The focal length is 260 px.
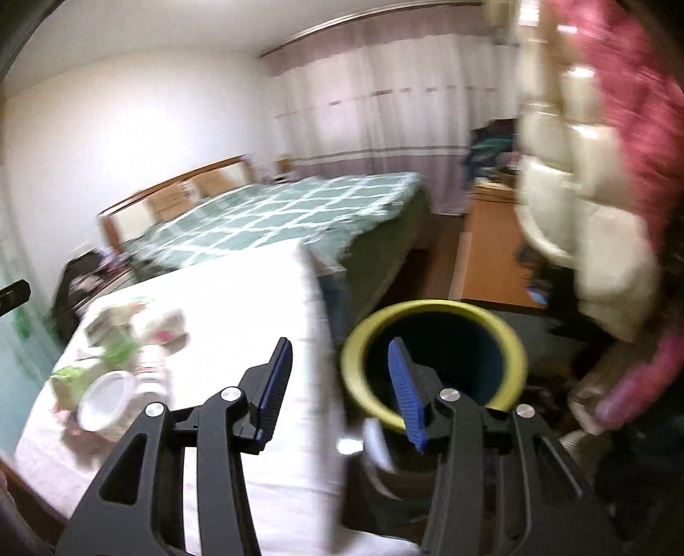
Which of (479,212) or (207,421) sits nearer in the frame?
(207,421)

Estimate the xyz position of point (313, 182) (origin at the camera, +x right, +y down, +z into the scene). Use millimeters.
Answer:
(-236, -894, 2295)

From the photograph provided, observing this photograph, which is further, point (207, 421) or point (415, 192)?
point (415, 192)

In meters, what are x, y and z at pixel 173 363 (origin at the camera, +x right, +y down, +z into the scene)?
(-0.233, 0.117, 0.304)

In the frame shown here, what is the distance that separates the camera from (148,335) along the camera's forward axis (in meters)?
0.300

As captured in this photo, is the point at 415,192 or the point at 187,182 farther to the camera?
the point at 187,182

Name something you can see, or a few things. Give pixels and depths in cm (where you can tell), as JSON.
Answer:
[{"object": "wooden desk", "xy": [491, 247], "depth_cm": 79.2}, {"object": "white bowl", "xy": [107, 398]}, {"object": "bin", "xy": [432, 305], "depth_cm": 40.1}]

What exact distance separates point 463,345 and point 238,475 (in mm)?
418

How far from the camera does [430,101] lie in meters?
2.169

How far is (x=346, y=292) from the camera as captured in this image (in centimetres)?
65.0

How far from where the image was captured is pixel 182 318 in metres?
0.337

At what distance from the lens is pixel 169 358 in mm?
313

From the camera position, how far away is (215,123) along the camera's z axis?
2464mm

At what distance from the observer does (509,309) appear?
53.6cm

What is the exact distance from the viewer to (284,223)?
1.359 metres

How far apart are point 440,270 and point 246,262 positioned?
163.9cm

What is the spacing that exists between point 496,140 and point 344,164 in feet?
6.157

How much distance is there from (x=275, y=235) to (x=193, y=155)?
2.060 meters
